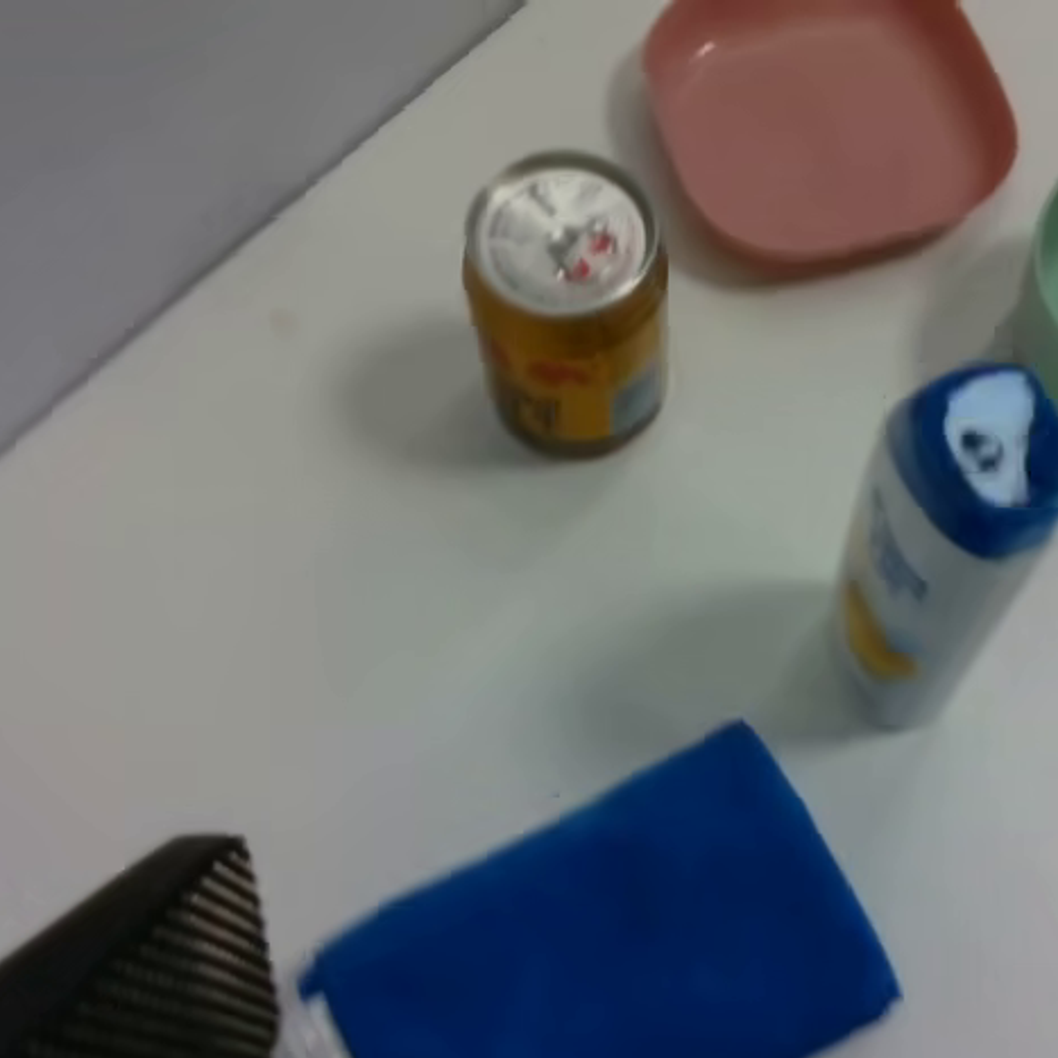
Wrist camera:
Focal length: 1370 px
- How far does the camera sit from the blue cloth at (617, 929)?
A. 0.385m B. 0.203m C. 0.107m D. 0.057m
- A.
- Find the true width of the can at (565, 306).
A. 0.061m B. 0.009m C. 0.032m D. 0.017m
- A.
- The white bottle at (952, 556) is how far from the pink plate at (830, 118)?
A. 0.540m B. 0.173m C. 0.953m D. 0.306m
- D.
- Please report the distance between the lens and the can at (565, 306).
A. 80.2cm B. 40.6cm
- B.
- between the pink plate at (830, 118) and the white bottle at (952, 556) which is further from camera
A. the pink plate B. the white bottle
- A.
